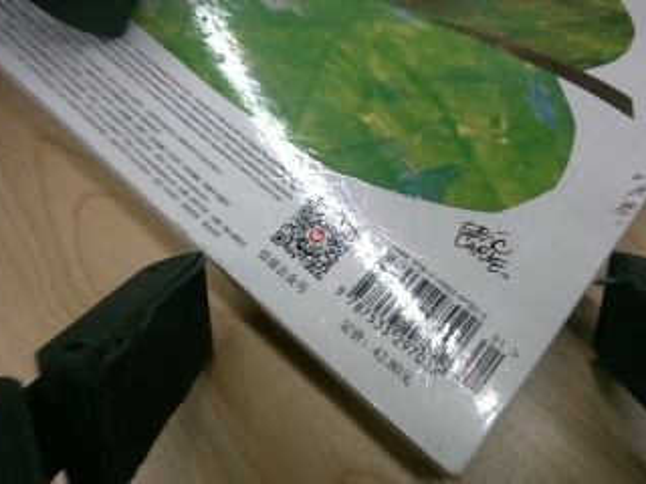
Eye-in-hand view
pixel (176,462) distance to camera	0.092 metres
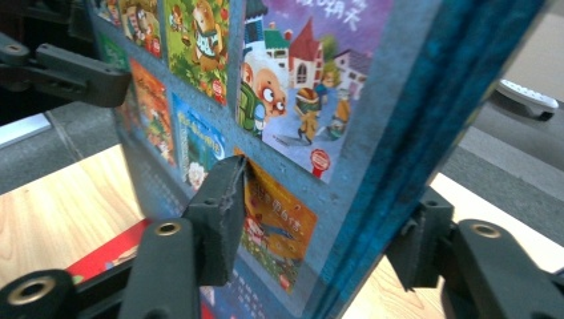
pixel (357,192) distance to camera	0.066 metres
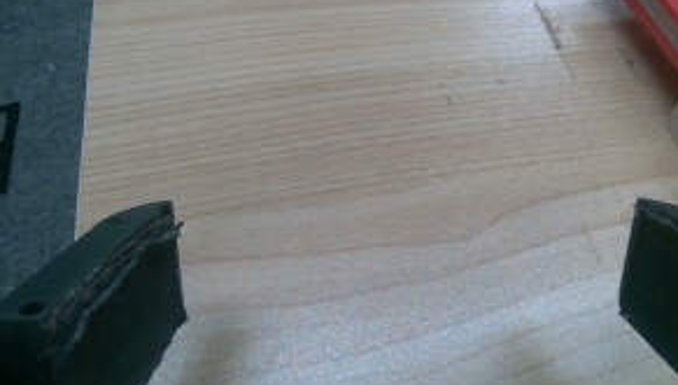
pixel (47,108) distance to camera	0.899 metres
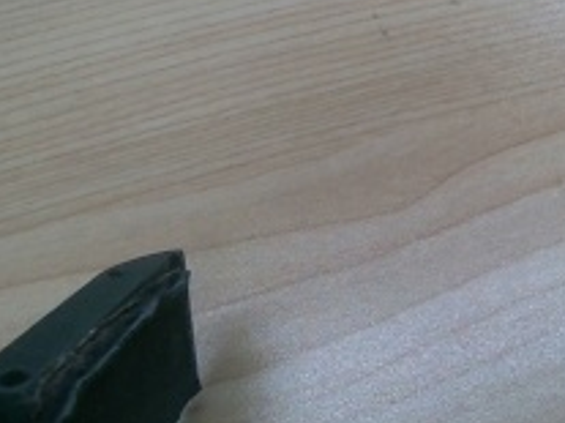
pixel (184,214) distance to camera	0.125 metres
